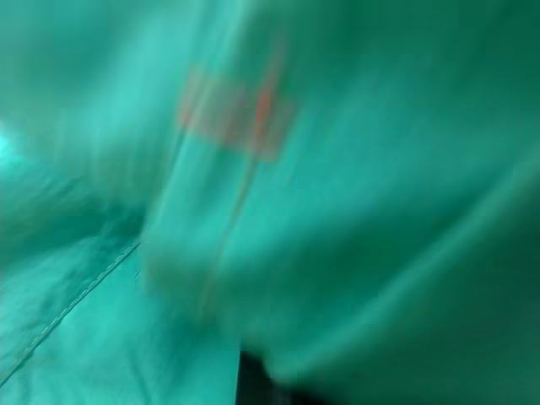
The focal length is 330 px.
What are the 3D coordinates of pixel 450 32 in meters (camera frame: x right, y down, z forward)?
(0.044, -0.041, 0.079)

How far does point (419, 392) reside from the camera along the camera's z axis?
0.081 m

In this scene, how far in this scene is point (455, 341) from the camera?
78 mm

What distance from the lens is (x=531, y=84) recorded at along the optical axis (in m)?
0.074

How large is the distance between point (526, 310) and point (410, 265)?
0.025 metres

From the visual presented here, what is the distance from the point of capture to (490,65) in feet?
0.251

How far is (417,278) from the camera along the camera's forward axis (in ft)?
0.259

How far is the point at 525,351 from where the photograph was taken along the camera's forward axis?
0.240ft

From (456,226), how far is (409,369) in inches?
1.46

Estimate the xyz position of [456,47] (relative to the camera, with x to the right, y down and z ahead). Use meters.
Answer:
(0.045, -0.037, 0.078)

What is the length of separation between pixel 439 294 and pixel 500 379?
0.025m

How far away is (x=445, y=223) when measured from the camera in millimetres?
78

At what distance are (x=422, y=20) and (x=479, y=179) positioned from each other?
41mm

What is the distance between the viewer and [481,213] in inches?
2.97

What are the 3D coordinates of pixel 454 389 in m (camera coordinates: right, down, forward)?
(0.046, 0.046, 0.080)

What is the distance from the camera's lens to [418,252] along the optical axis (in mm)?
80

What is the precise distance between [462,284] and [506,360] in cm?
2.1
